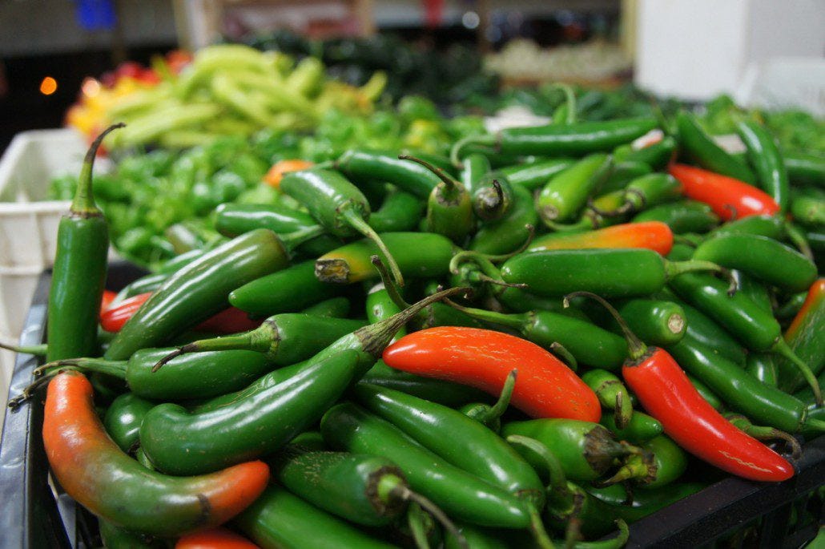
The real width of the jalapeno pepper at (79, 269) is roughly twenty-four millimetres.
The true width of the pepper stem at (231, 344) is six millimetres.
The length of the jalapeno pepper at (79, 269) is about one hundred six millimetres.
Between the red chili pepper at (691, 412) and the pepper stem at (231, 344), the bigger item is the red chili pepper.
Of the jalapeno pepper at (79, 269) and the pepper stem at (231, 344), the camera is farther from the jalapeno pepper.
